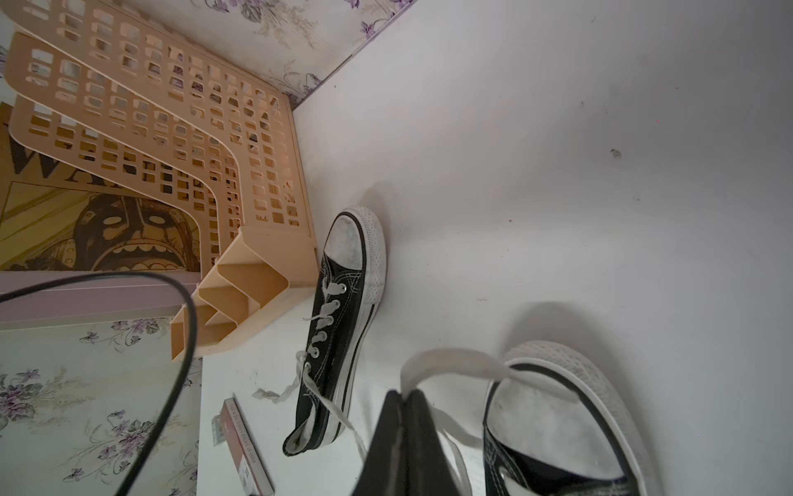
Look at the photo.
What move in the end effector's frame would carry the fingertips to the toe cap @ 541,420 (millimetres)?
78 millimetres to the right / 61 millimetres down / 35 millimetres forward

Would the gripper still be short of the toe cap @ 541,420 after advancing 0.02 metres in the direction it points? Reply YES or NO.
YES

